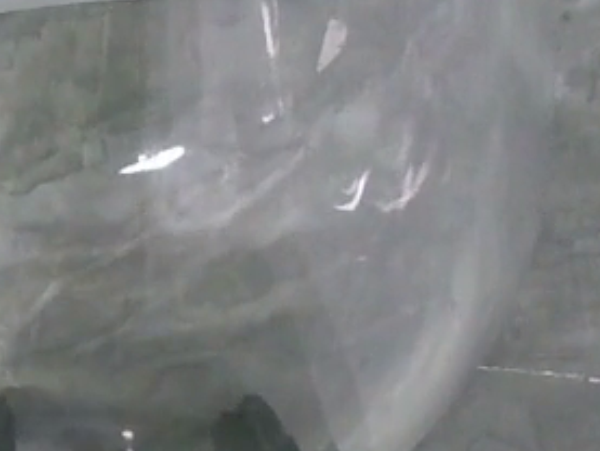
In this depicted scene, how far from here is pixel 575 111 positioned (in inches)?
5.72

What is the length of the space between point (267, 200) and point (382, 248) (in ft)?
0.06

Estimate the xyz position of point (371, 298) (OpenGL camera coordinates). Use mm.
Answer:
(11, -12, -150)

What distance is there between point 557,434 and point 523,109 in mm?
53

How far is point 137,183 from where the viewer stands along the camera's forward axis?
0.461 feet

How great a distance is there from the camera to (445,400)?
0.15 meters

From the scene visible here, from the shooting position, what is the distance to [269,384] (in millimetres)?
152

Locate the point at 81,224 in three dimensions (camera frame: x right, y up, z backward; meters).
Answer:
(-0.033, 0.000, -0.140)

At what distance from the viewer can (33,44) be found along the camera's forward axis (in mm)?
134

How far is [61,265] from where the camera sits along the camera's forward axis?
14.2 cm

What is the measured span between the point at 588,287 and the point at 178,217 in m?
0.06

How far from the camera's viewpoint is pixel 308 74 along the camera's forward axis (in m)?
0.14

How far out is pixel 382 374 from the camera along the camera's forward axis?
15.2 centimetres

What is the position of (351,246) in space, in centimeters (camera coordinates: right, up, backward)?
(0.8, -0.3, -14.8)

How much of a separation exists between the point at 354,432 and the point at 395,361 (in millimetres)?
14

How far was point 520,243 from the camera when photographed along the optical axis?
0.15 metres

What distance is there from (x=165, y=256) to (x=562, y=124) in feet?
0.20
